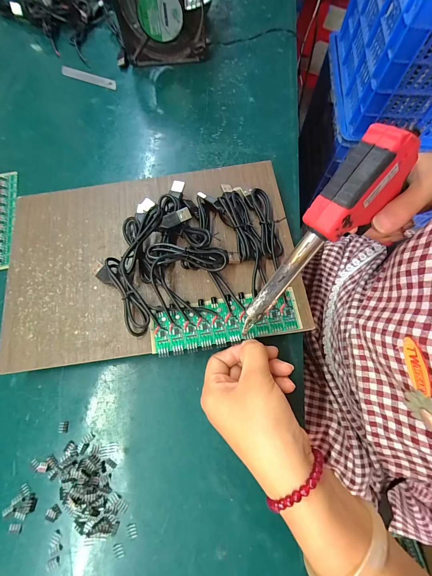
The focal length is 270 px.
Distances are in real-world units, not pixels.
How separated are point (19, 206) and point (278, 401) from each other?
34.1cm

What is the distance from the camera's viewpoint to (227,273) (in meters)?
0.28

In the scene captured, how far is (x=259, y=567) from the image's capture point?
0.23 meters

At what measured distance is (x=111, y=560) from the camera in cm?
23.0

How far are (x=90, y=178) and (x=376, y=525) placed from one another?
446mm

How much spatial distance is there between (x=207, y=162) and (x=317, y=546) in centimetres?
39.1

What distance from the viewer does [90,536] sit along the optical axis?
0.771 feet

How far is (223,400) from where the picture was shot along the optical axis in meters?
0.21

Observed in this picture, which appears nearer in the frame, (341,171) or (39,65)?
(341,171)

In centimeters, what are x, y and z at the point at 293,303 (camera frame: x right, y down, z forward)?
(7.5, 1.5, 26.5)

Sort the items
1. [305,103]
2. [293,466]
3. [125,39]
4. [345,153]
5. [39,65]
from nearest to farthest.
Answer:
[293,466] < [125,39] < [39,65] < [345,153] < [305,103]

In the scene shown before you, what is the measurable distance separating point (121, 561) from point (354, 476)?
0.26 meters

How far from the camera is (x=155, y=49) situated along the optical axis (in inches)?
16.49

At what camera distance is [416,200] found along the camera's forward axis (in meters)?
0.21

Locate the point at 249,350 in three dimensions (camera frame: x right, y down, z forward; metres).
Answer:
(0.027, 0.052, 0.227)

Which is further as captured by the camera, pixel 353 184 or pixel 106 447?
pixel 106 447

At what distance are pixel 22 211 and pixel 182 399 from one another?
274 mm

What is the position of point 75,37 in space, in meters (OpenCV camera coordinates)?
(-0.226, -0.401, 0.438)

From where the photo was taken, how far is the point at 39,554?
0.23m

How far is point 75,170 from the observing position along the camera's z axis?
365mm

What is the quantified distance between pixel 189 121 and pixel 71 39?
0.26m

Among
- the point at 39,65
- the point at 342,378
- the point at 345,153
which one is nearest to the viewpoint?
the point at 342,378
